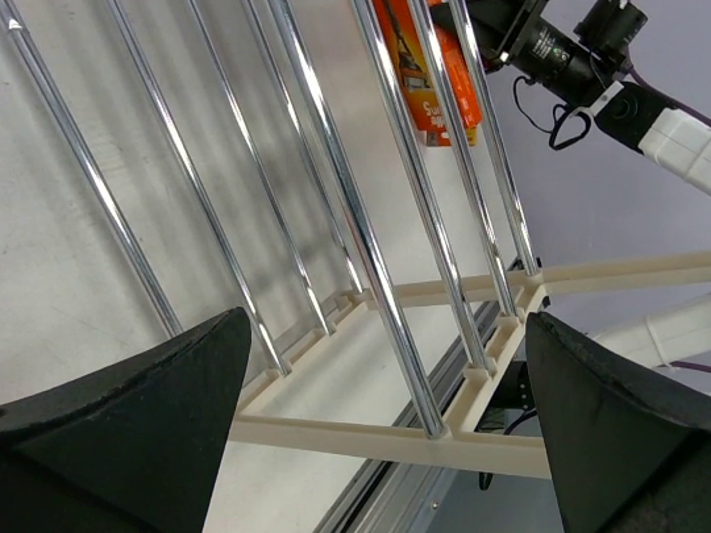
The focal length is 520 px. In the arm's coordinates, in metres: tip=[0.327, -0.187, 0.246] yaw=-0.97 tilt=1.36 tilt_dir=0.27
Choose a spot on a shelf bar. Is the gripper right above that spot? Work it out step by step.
Shelf bar: pixel (279, 365)
Spot straight below the gripper: (43, 358)
Gap right in the image ≈ 0.144 m
Gap up in the image ≈ 0.009 m
Image right, in the arm's axes = (cos(yaw), sin(yaw)) = (cos(-0.97), sin(-0.97)) = (0.565, -0.825)
Image up, in the arm's axes = (-sin(yaw), cos(yaw)) = (0.825, 0.565)
Move = gap right * image right + gap up * image up = 0.144 * (0.565, -0.825) + 0.009 * (0.825, 0.565) = (0.089, -0.114) m
New position = tip + move = (0.327, -0.187) + (0.089, -0.114) = (0.416, -0.301) m
Distance to move = sqrt(0.089^2 + (-0.114)^2) = 0.145 m
Lined up (within 0.02 m)? 0.145 >= 0.02, so no
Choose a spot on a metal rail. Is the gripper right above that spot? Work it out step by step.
Metal rail: pixel (9, 17)
Spot straight below the gripper: (43, 358)
Gap right in the image ≈ -0.056 m
Gap up in the image ≈ 0.167 m
Image right, in the arm's axes = (cos(yaw), sin(yaw)) = (cos(-0.97), sin(-0.97)) = (0.565, -0.825)
Image up, in the arm's axes = (-sin(yaw), cos(yaw)) = (0.825, 0.565)
Move = gap right * image right + gap up * image up = -0.056 * (0.565, -0.825) + 0.167 * (0.825, 0.565) = (0.106, 0.141) m
New position = tip + move = (0.327, -0.187) + (0.106, 0.141) = (0.433, -0.046) m
Distance to move = sqrt(0.106^2 + 0.141^2) = 0.176 m
Lined up (within 0.02 m)? 0.176 >= 0.02, so no
